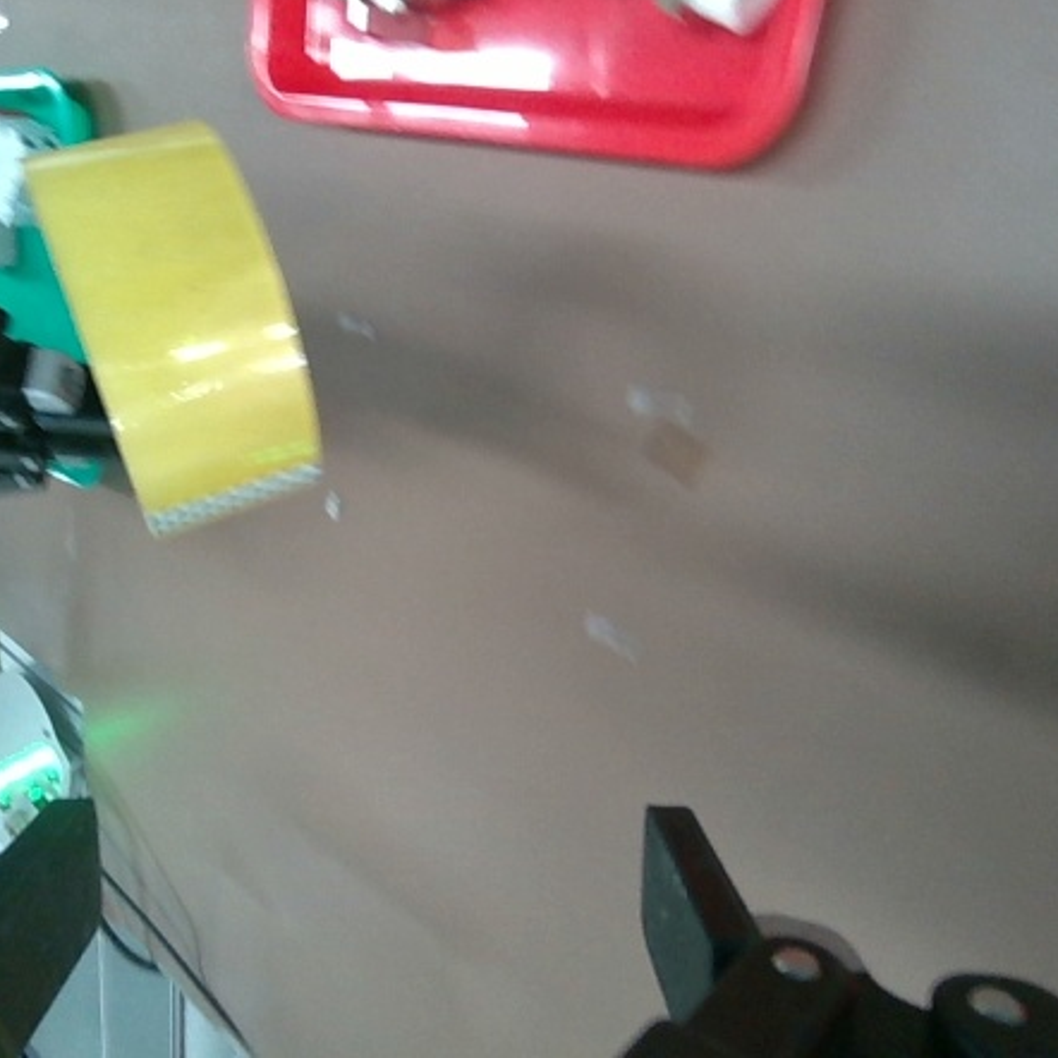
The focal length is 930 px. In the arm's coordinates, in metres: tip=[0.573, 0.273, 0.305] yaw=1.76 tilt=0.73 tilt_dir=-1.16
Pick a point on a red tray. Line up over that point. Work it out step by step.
Red tray: pixel (561, 58)
Going straight down, the gripper lands at: (892, 478)
Error right in the picture ≈ -0.169 m
Error up in the picture ≈ 0.183 m
Picture right, in the arm's axes = (cos(yaw), sin(yaw)) = (cos(1.76), sin(1.76)) = (-0.188, 0.982)
Picture up, in the arm's axes = (-sin(yaw), cos(yaw)) = (-0.982, -0.188)
Move = error right × picture right + error up × picture up = -0.169 × (-0.188, 0.982) + 0.183 × (-0.982, -0.188) = (-0.148, -0.200) m
Goal = tip + move = (0.573, 0.273) + (-0.148, -0.200) = (0.425, 0.073) m
Length of the move = √((-0.148)² + (-0.200)²) = 0.249 m
Already lined up (within 0.02 m)? 0.249 ≥ 0.02, so no
